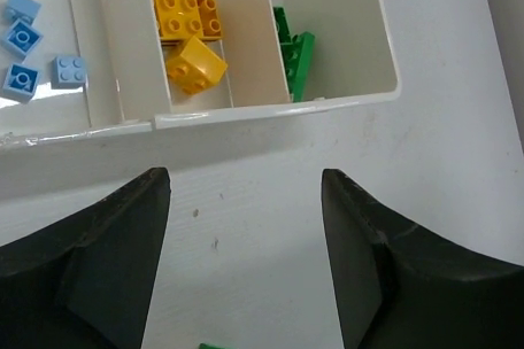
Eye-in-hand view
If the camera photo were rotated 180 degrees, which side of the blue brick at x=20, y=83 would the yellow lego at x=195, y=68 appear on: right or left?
Left.
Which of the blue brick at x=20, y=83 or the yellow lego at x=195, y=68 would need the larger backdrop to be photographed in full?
The yellow lego.
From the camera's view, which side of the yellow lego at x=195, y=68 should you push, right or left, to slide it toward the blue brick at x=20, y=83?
Right.
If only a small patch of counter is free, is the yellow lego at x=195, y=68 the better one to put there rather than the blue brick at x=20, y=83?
No.
